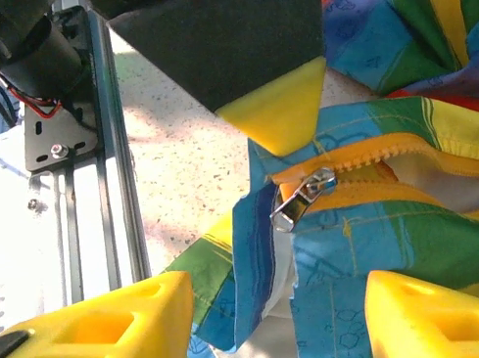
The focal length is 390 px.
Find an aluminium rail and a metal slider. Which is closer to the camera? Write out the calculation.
Aluminium rail: pixel (106, 204), depth ≈ 32.3 cm
Metal slider: pixel (301, 196), depth ≈ 13.9 cm
Compare the depths: 13.9 < 32.3
Answer: metal slider
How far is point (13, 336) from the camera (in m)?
0.06
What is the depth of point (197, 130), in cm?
34.5
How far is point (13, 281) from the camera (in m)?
0.30
